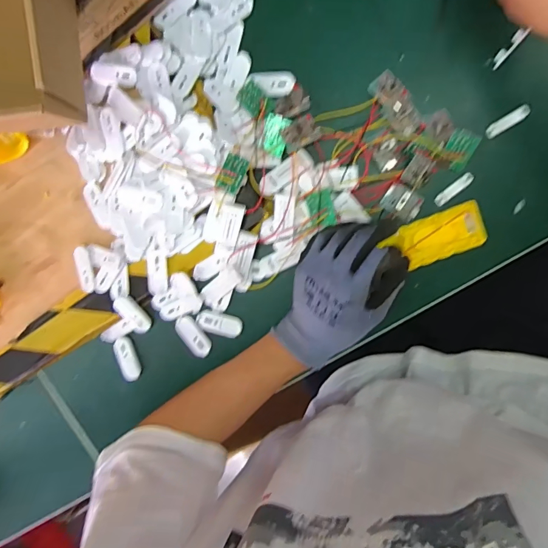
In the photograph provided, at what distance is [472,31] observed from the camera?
15.68 inches

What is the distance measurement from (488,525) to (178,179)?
38.2 cm

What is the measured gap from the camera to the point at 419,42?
40.5 centimetres

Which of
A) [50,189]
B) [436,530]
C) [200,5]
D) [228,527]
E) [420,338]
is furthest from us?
[420,338]

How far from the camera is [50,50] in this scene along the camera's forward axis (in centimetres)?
31.4

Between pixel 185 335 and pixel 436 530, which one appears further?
pixel 185 335

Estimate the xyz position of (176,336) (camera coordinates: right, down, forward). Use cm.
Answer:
(-10.9, 7.0, 46.8)

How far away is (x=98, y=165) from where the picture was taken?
436 mm

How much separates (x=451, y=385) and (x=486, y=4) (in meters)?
0.409

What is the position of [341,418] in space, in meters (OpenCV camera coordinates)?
(0.076, 0.163, 0.474)

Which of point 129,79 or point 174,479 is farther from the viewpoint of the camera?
point 129,79

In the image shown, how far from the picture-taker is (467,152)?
400 mm

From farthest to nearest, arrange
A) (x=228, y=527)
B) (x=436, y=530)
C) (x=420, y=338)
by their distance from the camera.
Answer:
(x=420, y=338), (x=228, y=527), (x=436, y=530)

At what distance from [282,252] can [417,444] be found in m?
0.232

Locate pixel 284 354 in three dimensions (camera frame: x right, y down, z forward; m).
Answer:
(0.011, 0.080, 0.416)

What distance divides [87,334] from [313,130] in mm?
333

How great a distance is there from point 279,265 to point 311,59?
0.680 feet

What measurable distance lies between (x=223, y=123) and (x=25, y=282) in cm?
28.0

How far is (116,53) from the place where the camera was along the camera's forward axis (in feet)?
1.377

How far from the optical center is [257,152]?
1.363 ft

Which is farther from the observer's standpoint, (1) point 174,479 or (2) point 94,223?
(2) point 94,223

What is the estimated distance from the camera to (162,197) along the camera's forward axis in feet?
1.380

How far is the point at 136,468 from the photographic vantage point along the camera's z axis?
38.8cm
